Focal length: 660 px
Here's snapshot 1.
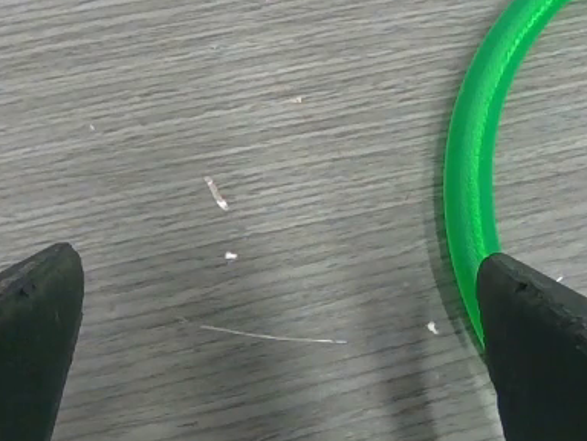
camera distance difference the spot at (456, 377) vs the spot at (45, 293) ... 0.044m
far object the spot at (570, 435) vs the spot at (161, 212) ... the spot at (161, 212)
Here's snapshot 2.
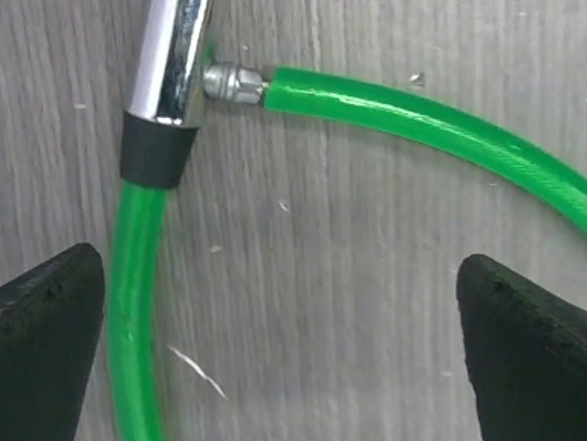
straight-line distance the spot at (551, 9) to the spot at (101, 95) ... 0.131m
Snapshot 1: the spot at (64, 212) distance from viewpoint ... 0.177m
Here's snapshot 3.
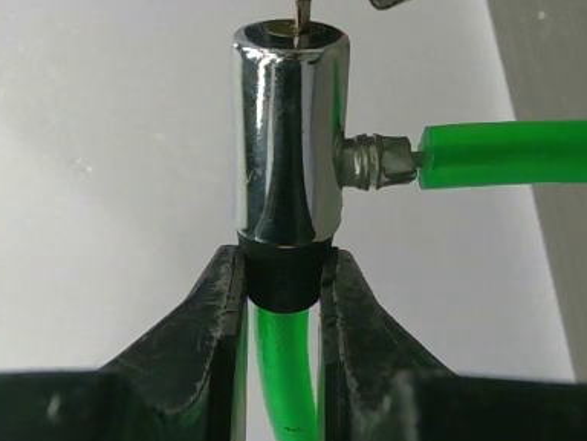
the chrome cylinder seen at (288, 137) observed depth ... 0.119m
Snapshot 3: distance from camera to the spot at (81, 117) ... 0.702m
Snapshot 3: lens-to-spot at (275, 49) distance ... 0.113m
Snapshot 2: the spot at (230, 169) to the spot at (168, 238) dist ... 0.029m
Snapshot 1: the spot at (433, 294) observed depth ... 0.175m
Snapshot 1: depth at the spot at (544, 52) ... 0.195m
